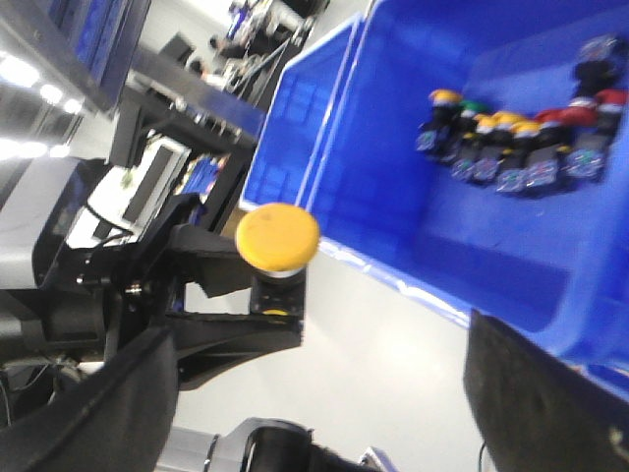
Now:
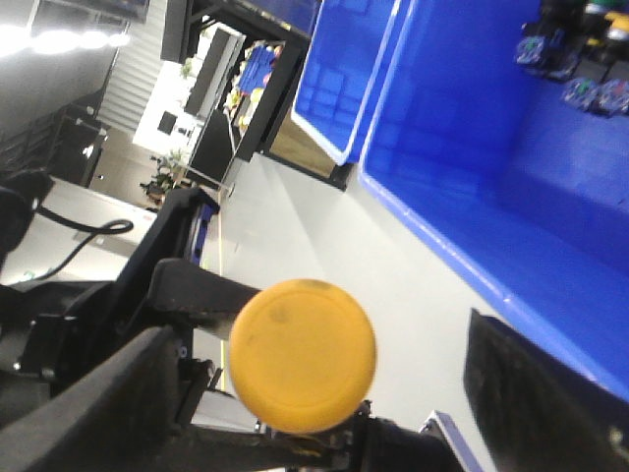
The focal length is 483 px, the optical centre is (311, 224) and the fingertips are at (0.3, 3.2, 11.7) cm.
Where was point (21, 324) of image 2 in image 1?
[75, 263]
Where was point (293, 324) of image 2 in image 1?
[274, 220]
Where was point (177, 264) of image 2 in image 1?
[184, 226]
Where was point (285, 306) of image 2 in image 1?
[269, 213]
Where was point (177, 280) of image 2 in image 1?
[187, 235]
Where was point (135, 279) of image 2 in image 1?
[151, 241]
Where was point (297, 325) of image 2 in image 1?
[276, 221]
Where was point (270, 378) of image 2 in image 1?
[263, 243]
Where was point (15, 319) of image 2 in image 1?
[69, 260]
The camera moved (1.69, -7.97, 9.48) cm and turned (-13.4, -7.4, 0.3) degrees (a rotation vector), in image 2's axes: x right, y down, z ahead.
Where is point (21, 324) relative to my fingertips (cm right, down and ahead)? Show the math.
Same point in image 1: (75, 263)
Lens distortion: small
Without the rotation = (75, 263) rotated by (13.4, 7.4, -0.3) degrees = (147, 151)
Shift in y = 151 - 324 = -173 px
Pixels from centre = 151 - 224 = -73 px
Depth = (focal length × move down - pixels from centre × move ahead) / shift = (483 × (-7.97) - (-73) × 9.48) / (-173) = (-3849.51 - (-692.04)) / (-173) = -3157.47 / (-173) = 18.3 cm
Right of the camera = (x - centre x) × depth / focal length = (21 - 311) × 18.3 / 483 = -11.0 cm
Down from the camera = (y - centre y) × depth / focal length = (324 - 224) × 18.3 / 483 = 3.8 cm
Offset = (right, down, depth) - fingertips = (-11.0, 3.8, 18.3) - (0.3, 3.2, 11.7) = (-11.3, 0.6, 6.6) cm
Would closing now pinch that exact spot? no
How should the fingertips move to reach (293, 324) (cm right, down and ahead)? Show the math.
Same point in image 1: (274, 220)
Lens distortion: small
Without the rotation = (274, 220) rotated by (13.4, 7.4, -0.3) degrees = (336, 105)
Shift in y = 105 - 324 = -219 px
Pixels from centre = 105 - 224 = -119 px
Depth = (focal length × move down - pixels from centre × move ahead) / shift = (483 × (-7.97) - (-119) × 9.48) / (-219) = (-3849.51 - (-1128.12)) / (-219) = -2721.39 / (-219) = 12.4 cm
Right of the camera = (x - centre x) × depth / focal length = (293 - 311) × 12.4 / 483 = -0.5 cm
Down from the camera = (y - centre y) × depth / focal length = (324 - 224) × 12.4 / 483 = 2.6 cm
Offset = (right, down, depth) - fingertips = (-0.5, 2.6, 12.4) - (0.3, 3.2, 11.7) = (-0.8, -0.6, 0.7) cm
Would closing now pinch that exact spot? maybe
